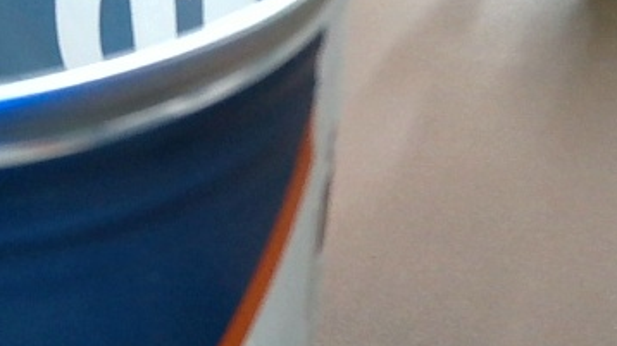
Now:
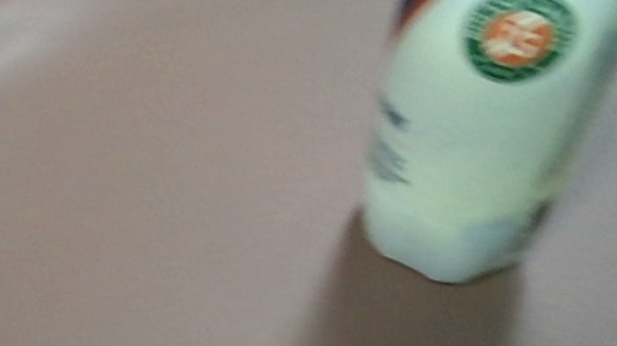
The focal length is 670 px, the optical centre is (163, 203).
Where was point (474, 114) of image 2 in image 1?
out of view
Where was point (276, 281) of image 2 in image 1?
out of view
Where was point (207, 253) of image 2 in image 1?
out of view
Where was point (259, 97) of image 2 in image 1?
out of view
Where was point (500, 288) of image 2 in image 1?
out of view
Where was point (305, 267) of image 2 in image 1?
out of view
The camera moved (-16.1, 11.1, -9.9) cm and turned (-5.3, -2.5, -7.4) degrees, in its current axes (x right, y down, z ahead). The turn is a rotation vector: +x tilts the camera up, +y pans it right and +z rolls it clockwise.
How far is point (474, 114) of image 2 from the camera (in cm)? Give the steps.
In image 1: out of view, so can't triangulate
Depth by eye: about 21.3 cm
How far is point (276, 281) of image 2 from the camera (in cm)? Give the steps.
In image 1: out of view, so can't triangulate
Depth by eye: about 28.1 cm
